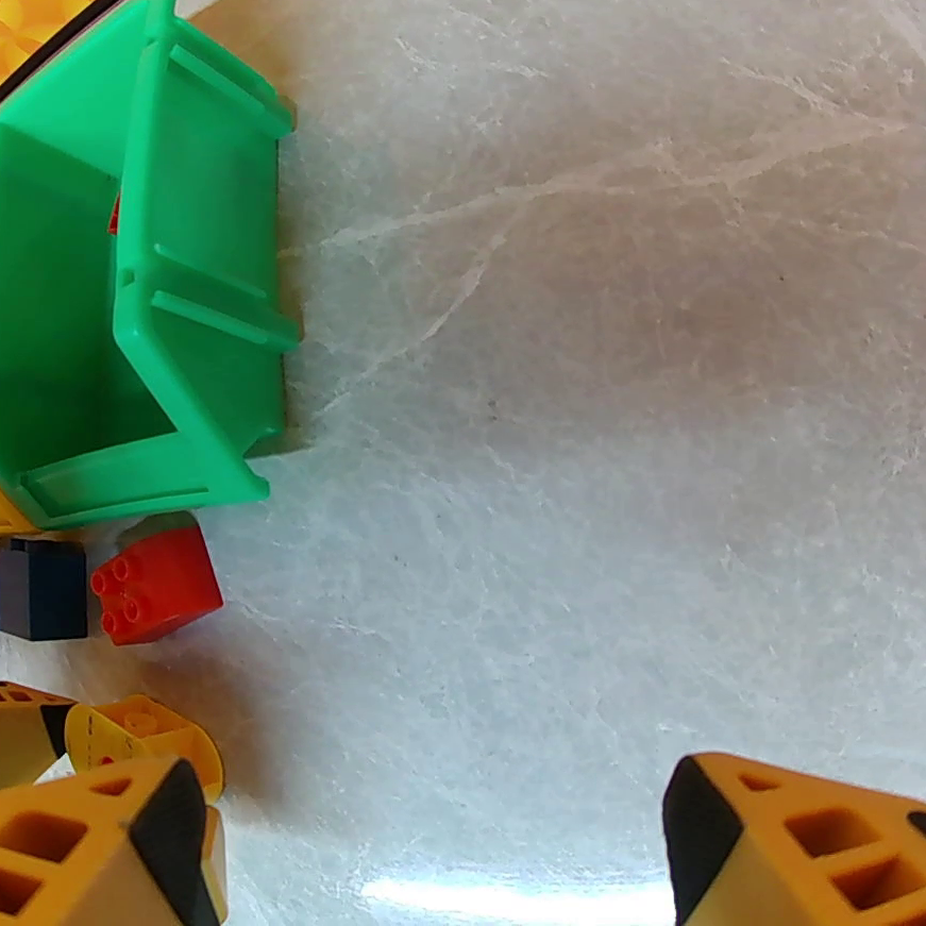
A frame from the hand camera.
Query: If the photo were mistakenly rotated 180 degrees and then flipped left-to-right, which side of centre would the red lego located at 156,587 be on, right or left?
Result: left
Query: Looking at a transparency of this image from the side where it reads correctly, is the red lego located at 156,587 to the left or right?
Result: left
